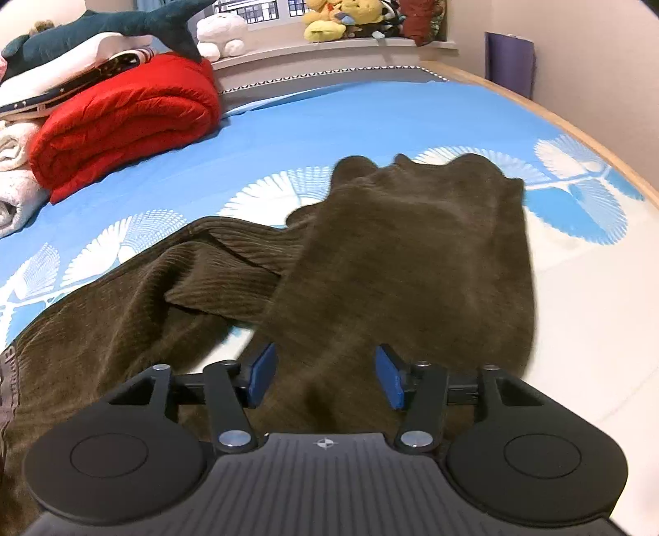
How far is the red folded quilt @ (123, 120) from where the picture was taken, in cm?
55.3 cm.
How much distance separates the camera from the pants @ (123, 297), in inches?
13.1 in.
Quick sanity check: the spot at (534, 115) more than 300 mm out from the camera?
Yep.
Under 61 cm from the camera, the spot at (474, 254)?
Yep.
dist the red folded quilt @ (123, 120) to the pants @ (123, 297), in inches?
20.3 in.
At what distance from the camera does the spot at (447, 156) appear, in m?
0.499 m.
